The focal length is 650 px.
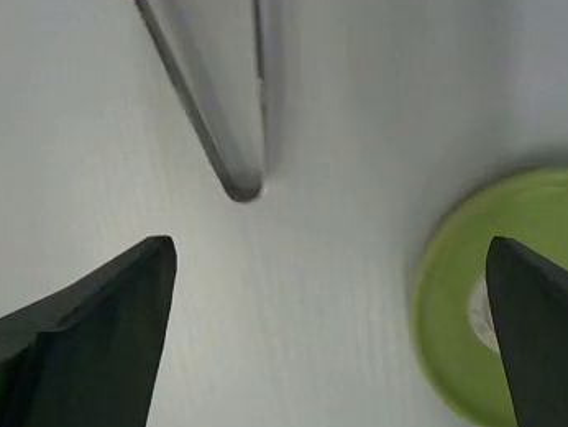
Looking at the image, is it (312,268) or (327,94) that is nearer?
(327,94)

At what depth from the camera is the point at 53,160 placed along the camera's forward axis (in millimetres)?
257

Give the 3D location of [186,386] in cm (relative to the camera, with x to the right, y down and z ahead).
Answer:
(-4.1, 7.3, 28.2)

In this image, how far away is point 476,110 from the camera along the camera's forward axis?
23.2cm

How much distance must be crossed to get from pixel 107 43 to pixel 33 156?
0.179 feet

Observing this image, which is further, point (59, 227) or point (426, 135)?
point (59, 227)

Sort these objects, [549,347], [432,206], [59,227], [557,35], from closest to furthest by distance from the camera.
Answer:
[549,347]
[557,35]
[432,206]
[59,227]

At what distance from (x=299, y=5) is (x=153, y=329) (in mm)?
137

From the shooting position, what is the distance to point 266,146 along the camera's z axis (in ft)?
0.806

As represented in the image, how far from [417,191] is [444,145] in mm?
20

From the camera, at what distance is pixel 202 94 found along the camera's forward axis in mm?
242

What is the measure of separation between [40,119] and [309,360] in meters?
0.144

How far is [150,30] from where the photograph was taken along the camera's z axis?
0.773 ft

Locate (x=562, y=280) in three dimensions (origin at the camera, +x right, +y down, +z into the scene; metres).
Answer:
(0.050, 0.012, 0.112)

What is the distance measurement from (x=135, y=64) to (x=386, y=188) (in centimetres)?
10.5

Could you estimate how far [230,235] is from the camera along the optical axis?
0.849 ft

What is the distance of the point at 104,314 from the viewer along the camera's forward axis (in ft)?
0.361

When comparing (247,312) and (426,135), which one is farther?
(247,312)

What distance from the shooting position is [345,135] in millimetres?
241

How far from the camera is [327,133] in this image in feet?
0.793

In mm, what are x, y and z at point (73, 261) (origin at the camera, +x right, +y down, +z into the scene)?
(-85, 19, 270)

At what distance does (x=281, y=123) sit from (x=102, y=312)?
5.72 inches

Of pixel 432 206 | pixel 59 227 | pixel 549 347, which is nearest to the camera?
pixel 549 347
